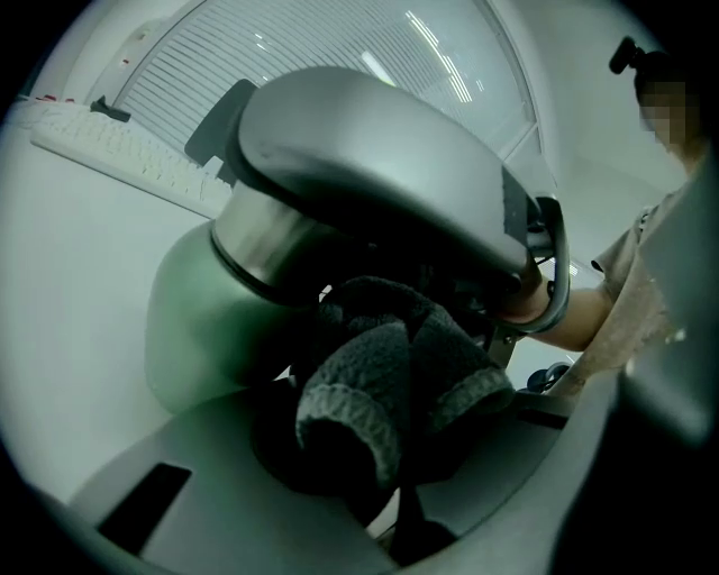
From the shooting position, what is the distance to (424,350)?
91 millimetres

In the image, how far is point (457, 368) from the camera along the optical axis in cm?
7.3

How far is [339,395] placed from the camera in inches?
2.66

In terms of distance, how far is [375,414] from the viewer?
0.207 feet

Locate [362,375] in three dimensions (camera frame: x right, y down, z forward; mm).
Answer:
(2, 43, 75)

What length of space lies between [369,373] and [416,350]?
0.113ft

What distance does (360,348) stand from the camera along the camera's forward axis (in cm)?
8.9

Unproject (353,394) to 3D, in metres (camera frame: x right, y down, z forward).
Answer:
(-0.002, 0.049, 0.068)

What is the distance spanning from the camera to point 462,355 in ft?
0.254

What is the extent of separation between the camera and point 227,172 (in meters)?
0.320

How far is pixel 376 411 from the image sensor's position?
6.4 centimetres

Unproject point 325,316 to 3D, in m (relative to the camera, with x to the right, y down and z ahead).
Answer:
(-0.024, 0.023, 0.121)

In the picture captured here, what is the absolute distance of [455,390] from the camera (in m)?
0.066
